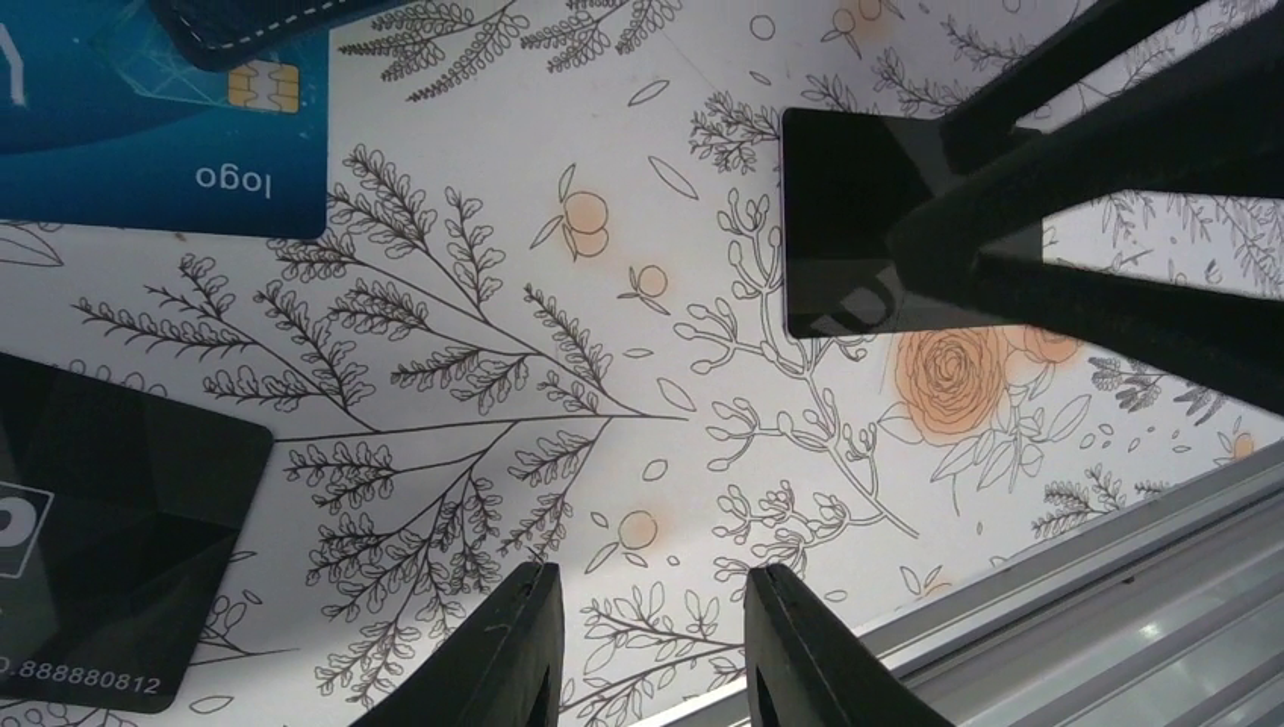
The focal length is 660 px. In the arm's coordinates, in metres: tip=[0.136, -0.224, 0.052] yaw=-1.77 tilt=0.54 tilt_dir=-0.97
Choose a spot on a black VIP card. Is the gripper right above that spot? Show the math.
Black VIP card: pixel (130, 470)
Going straight down, the gripper lands at: (571, 511)
Gap right in the image ≈ -0.078 m
Gap up in the image ≈ 0.016 m
Image right, in the arm's axes = (cos(yaw), sin(yaw)) = (cos(-1.77), sin(-1.77)) = (-0.198, -0.980)
Image up, in the arm's axes = (-sin(yaw), cos(yaw)) = (0.980, -0.198)
Move = gap right × image right + gap up × image up = -0.078 × (-0.198, -0.980) + 0.016 × (0.980, -0.198) = (0.031, 0.073) m
New position = tip + move = (0.136, -0.224) + (0.031, 0.073) = (0.167, -0.151) m
Length of the move = √(0.031² + 0.073²) = 0.079 m
Lined up (within 0.02 m)? 0.079 ≥ 0.02, so no
